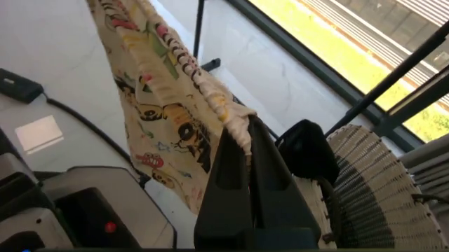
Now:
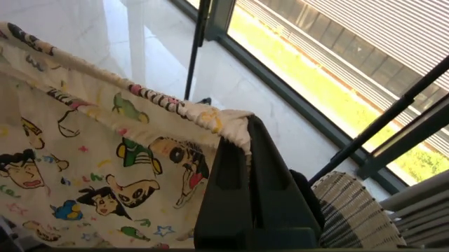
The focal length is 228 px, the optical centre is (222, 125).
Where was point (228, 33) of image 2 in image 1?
out of view
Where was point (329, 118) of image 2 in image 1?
[344, 76]
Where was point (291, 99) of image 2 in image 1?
[304, 57]
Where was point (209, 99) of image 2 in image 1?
[218, 60]
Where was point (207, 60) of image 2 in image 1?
[215, 19]
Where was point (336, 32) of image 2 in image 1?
out of view
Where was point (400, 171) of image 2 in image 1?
[418, 129]
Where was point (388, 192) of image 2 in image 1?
[403, 150]
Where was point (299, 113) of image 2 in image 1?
[312, 72]
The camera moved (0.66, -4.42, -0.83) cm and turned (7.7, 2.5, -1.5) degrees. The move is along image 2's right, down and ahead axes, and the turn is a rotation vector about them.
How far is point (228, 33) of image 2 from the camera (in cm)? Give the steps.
In image 1: out of view, so can't triangulate
Depth: about 165.5 cm
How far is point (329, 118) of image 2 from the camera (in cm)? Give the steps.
In image 1: (344, 76)
Lens distortion: small
Corrected for the turn = (344, 76) rotated by (-7.7, -2.5, 1.5) degrees = (330, 111)
Shift in y = 111 - 118 = -7 px, too small to triangulate
Depth: about 136.6 cm
